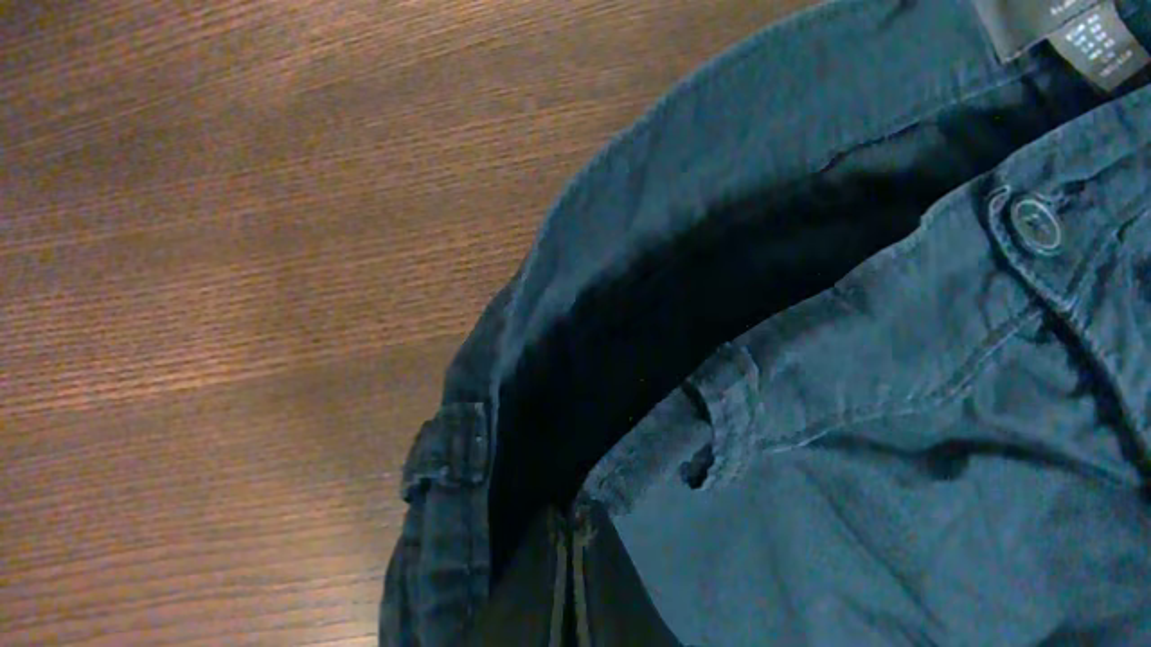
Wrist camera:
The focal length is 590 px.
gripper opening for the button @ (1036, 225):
12 mm
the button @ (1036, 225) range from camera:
166 mm
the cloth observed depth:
163 mm
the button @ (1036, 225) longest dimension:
18 mm
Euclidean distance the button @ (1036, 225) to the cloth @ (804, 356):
78 mm
